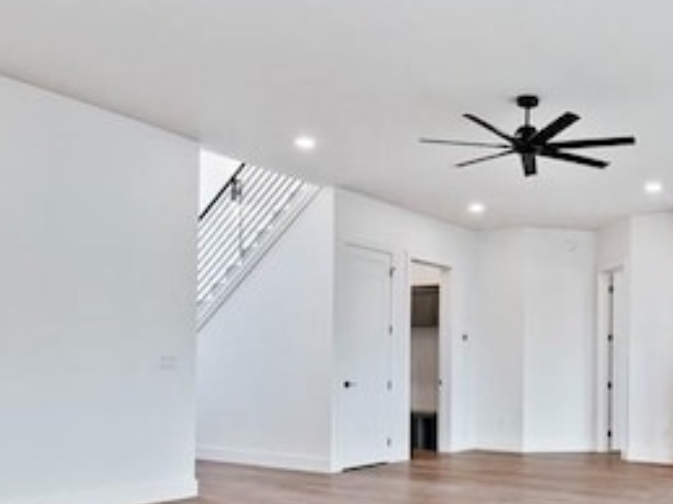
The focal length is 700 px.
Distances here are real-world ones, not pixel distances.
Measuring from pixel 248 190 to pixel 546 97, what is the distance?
4.74m

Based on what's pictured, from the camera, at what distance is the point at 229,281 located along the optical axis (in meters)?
8.55

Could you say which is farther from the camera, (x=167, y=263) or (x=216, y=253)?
(x=216, y=253)

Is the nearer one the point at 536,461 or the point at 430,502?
the point at 430,502

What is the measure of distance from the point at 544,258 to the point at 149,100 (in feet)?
17.6

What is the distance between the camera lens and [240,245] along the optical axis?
8749 mm

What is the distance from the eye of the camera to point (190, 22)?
448 cm

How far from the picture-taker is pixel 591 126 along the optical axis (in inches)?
213

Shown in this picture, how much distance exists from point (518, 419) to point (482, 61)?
5612 millimetres

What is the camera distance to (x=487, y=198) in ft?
25.8

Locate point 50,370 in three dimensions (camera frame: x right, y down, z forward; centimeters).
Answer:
(-199, 91, 561)

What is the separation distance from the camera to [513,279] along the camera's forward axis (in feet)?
30.1

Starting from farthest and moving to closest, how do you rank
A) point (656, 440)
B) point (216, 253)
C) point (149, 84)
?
point (216, 253)
point (656, 440)
point (149, 84)

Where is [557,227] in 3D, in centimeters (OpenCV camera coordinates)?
(296, -33, 911)

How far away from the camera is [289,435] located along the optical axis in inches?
303

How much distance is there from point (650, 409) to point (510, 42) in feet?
17.4

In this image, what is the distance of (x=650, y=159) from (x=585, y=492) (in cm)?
308

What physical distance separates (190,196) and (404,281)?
9.38ft

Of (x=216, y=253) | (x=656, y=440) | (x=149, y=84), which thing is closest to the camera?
(x=149, y=84)

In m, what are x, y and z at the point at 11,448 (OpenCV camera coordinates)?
(-2.19, 1.42, 5.36)

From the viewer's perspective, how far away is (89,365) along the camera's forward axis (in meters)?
5.81

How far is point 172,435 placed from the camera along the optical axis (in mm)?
6245
